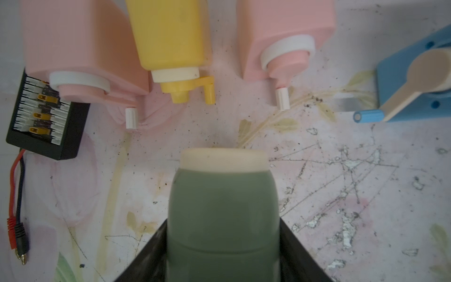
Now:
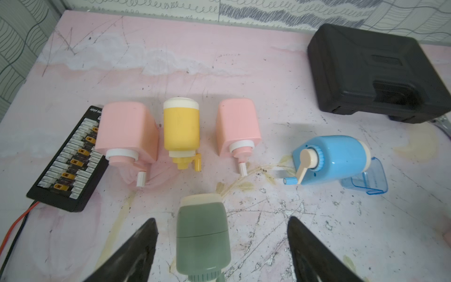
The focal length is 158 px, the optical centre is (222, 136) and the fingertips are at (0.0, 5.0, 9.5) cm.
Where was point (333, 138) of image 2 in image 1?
out of view
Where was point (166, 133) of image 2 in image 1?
[138, 38]
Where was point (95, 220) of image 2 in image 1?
[92, 167]
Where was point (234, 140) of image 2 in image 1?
[273, 38]
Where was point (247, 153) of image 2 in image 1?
[297, 66]
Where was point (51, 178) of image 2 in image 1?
[25, 120]
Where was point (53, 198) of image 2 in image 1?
[35, 144]
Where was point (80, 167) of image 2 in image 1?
[54, 104]
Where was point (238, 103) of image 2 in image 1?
out of view
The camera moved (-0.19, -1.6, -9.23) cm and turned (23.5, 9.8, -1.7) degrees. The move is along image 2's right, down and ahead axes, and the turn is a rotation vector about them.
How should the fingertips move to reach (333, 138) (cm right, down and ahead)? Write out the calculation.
In image 1: out of view, so can't triangulate
Depth by eye ~ 21.5 cm
Right of the camera = (x - centre x) * depth / focal length = (333 - 222) * 21.5 / 158 = 15.1 cm
Down from the camera = (y - centre y) * depth / focal length = (138 - 136) * 21.5 / 158 = 0.3 cm
Offset = (right, down, depth) - fingertips = (15.1, 0.3, 21.5) - (0.0, 5.0, 9.5) = (15.1, -4.7, 12.0) cm
Would closing now pinch that exact spot? no
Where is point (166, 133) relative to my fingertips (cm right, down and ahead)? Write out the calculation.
In image 1: (138, 38)
Lens distortion: small
With the camera's turn undone = (138, 38) rotated by (-23.5, -9.8, 1.7) degrees = (118, 105)
Parallax in x = 118 - 166 = -48 px
Pixels from centre = 118 - 222 = -104 px
Depth = (focal length * move right - pixels from centre * move ahead) / parallax = (158 * (-0.19) - (-104) * (-9.23)) / (-48) = (-30.02 - 959.92) / (-48) = -989.94 / (-48) = 20.6 cm
Right of the camera = (x - centre x) * depth / focal length = (166 - 222) * 20.6 / 158 = -7.3 cm
Down from the camera = (y - centre y) * depth / focal length = (133 - 136) * 20.6 / 158 = -0.4 cm
Offset = (right, down, depth) - fingertips = (-7.3, -0.4, 20.6) - (0.0, 5.0, 9.5) = (-7.3, -5.4, 11.1) cm
Would closing now pinch that exact spot? no
